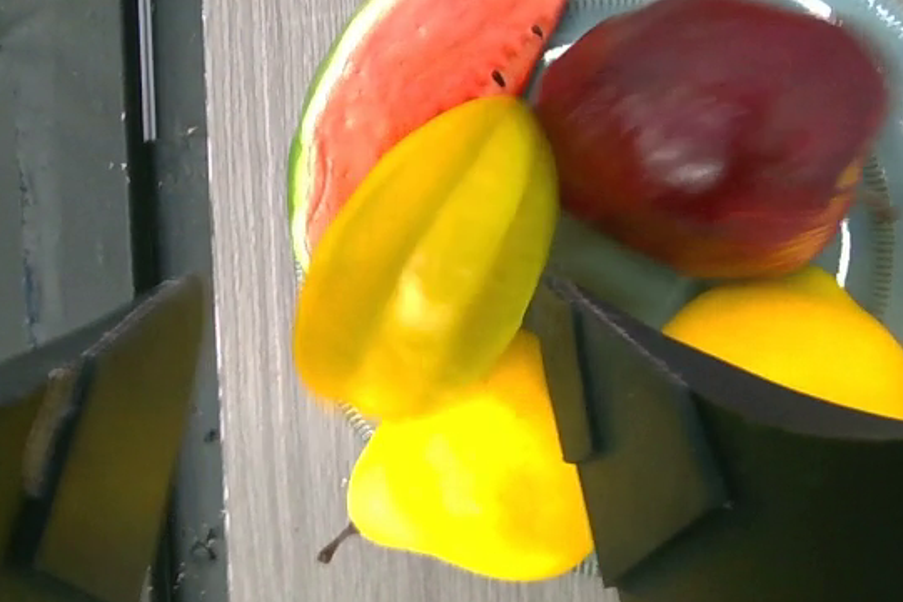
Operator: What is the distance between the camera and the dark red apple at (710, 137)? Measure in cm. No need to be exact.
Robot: 15 centimeters
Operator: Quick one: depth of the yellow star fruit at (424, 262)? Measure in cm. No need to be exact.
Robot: 16 centimeters
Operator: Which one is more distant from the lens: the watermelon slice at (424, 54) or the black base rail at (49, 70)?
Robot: the black base rail
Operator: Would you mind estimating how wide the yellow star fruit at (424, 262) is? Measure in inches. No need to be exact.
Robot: 2 inches
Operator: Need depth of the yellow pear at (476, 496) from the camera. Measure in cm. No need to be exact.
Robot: 17 centimeters
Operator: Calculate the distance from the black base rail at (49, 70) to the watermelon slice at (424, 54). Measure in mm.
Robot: 202 millimeters
